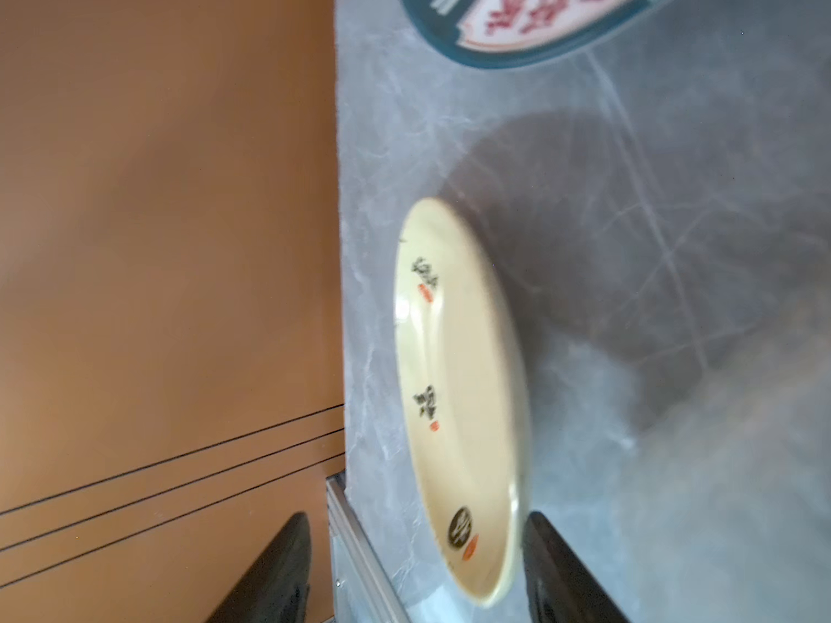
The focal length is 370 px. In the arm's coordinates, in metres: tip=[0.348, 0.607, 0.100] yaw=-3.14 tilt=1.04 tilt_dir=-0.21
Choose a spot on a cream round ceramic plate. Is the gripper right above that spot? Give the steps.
Cream round ceramic plate: at (462, 376)
Going straight down, the gripper lands at: (525, 481)
Offset right in the picture ≈ -0.071 m
Offset up in the picture ≈ -0.001 m
Picture right, in the arm's axes = (cos(yaw), sin(yaw)) = (cos(-3.14), sin(-3.14)) = (-1.000, -0.002)
Picture up, in the arm's axes = (-sin(yaw), cos(yaw)) = (0.002, -1.000)
Move = offset right * picture right + offset up * picture up = -0.071 * (-1.000, -0.002) + (-0.001) * (0.002, -1.000) = (0.071, 0.001) m
Target = tip + move = (0.348, 0.607) + (0.071, 0.001) = (0.419, 0.608) m
Length of the move = sqrt(0.071^2 + 0.001^2) = 0.071 m
Lined up (within 0.02 m)? 0.071 >= 0.02, so no
